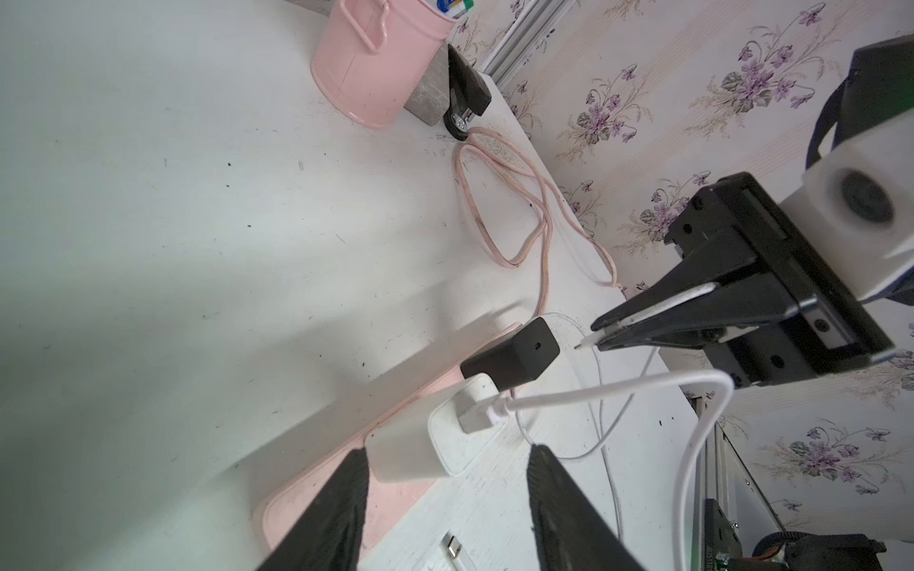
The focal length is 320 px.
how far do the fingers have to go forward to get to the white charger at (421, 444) Approximately 2.6 centimetres
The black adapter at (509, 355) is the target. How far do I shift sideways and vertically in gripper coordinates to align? 3.5 centimetres right and 3.9 centimetres down
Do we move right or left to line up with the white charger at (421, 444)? Left
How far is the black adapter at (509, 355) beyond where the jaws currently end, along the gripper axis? Approximately 9.4 centimetres
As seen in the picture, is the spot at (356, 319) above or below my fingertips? Above
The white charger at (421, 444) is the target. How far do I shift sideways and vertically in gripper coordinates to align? 1.2 centimetres left and 2.6 centimetres down
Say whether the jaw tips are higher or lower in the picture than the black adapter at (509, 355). Lower
